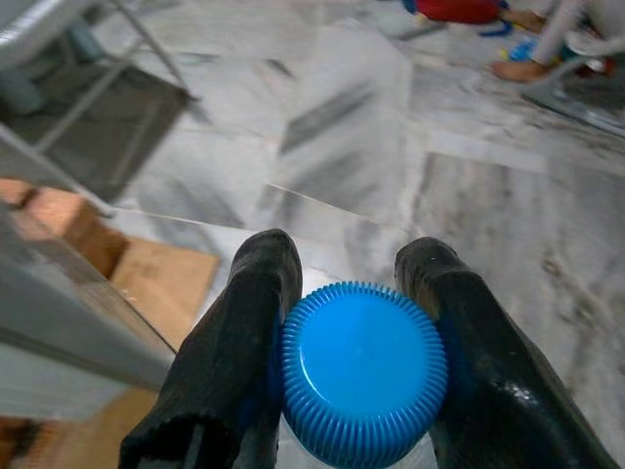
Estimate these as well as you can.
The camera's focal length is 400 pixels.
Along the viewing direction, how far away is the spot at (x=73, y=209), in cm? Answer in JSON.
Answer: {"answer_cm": 74.2}
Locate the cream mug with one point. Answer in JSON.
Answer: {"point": null}
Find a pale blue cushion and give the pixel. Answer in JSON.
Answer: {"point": null}
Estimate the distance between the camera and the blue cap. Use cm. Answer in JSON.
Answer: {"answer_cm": 6.2}
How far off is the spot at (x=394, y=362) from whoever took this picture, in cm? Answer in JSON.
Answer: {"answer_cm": 6.3}
